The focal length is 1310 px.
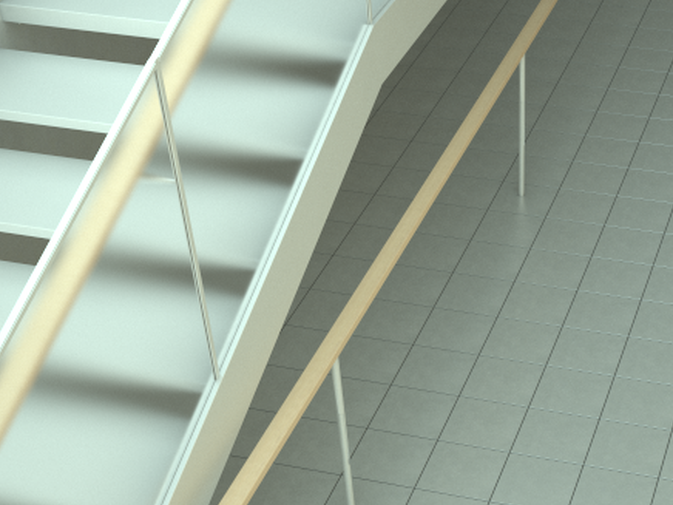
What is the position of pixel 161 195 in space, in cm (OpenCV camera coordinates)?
(-47, -14, 377)

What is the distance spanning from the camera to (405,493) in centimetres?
534

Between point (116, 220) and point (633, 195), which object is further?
point (633, 195)

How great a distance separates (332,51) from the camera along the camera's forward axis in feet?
15.9

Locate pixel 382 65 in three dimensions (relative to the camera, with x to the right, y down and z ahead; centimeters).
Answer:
(19, -69, 528)

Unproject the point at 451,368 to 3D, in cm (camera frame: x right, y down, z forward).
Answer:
(52, 53, 606)

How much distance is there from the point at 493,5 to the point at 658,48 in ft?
4.29

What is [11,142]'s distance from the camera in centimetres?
585

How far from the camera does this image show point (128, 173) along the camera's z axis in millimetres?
3598

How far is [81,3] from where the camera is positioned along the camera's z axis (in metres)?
5.66

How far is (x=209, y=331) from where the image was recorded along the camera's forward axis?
13.5ft

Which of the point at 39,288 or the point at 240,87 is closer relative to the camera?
the point at 39,288

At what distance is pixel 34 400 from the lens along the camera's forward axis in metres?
3.27

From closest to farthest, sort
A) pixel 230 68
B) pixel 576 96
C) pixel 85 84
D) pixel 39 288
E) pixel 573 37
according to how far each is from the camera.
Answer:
pixel 39 288 → pixel 230 68 → pixel 85 84 → pixel 576 96 → pixel 573 37

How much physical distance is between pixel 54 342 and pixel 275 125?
1.36 meters

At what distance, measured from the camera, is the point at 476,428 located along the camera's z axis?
5664mm

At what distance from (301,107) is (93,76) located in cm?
116

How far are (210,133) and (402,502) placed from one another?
76.8 inches

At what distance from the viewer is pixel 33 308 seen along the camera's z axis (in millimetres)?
3233

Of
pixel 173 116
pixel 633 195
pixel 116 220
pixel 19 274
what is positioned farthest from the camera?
pixel 633 195

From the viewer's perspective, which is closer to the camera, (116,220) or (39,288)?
(39,288)

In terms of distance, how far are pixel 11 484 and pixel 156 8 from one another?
9.17 ft

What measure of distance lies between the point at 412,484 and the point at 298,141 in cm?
157
